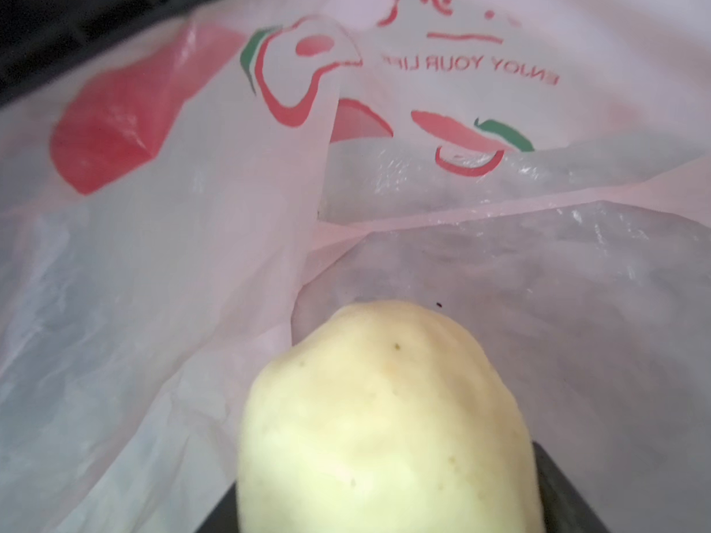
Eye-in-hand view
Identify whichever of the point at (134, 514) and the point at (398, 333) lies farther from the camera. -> That would be the point at (134, 514).
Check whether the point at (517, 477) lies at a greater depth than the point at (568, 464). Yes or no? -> no
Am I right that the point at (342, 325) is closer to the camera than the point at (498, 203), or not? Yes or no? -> yes
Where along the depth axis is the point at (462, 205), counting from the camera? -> Looks like 27.0 centimeters.
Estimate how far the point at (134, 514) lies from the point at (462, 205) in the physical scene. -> Straight line: 27.7 centimeters.
